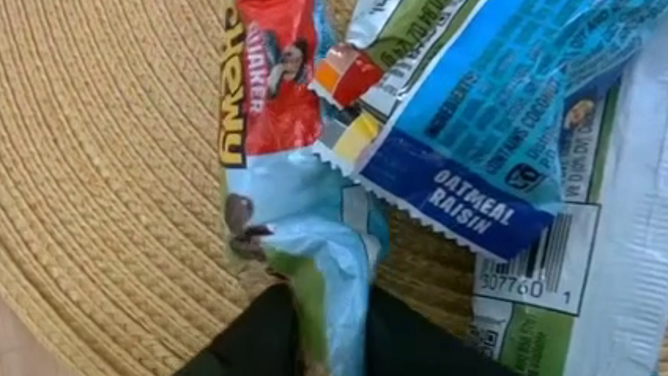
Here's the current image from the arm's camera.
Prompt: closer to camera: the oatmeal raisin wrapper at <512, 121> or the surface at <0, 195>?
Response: the oatmeal raisin wrapper at <512, 121>

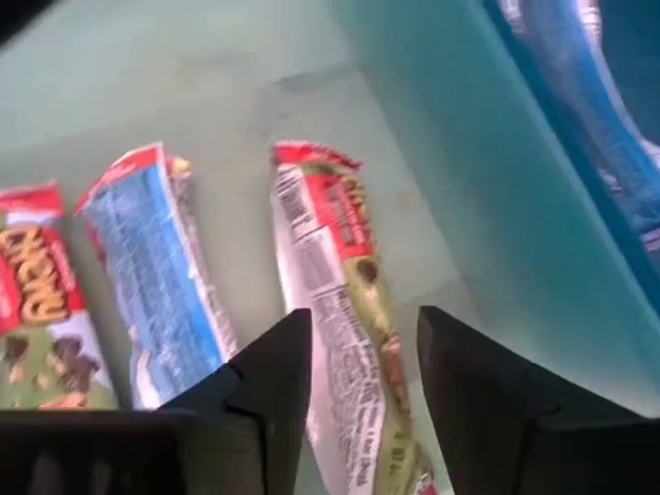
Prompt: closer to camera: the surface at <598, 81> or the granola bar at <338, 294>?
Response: the granola bar at <338, 294>

